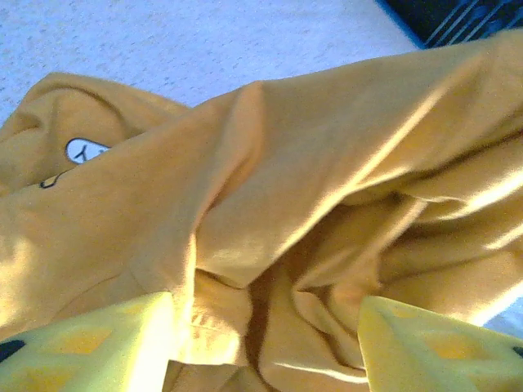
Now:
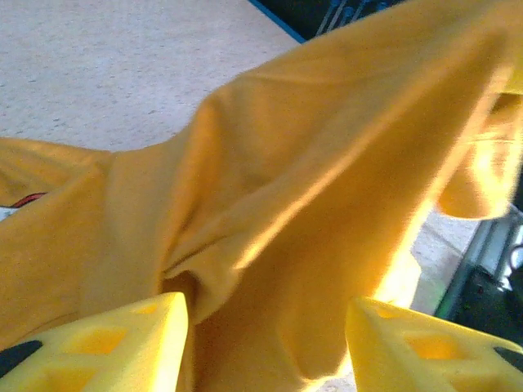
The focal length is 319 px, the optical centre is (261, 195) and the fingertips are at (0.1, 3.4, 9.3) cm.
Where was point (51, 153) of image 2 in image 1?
[166, 108]
